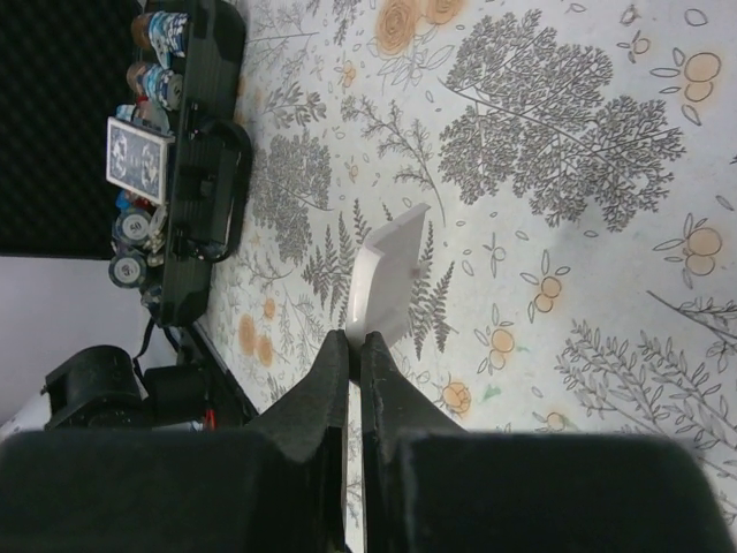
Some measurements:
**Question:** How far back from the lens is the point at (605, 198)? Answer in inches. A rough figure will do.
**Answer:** 8

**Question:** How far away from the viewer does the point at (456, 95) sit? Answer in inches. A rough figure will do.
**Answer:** 10

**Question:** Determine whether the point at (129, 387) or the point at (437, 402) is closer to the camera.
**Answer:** point at (437, 402)

